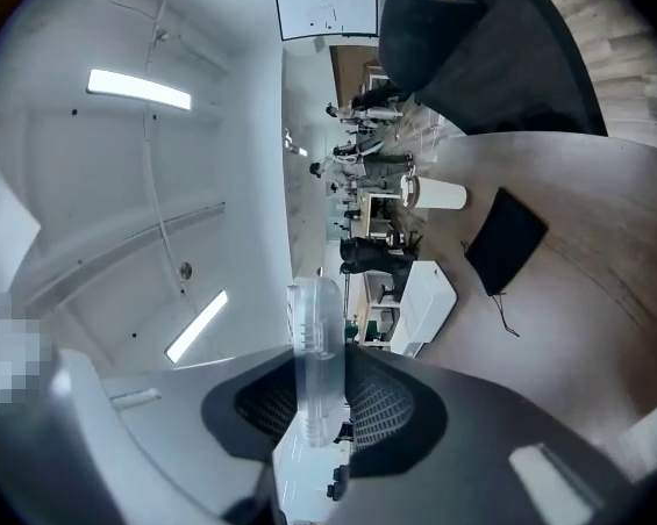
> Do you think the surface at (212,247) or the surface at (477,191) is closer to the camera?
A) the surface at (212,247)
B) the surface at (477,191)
B
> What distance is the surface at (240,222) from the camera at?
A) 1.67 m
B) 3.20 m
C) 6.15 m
B
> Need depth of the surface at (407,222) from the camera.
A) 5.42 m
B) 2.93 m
B
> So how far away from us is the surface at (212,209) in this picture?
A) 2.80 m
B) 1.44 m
A
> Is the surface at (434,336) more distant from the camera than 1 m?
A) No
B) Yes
A
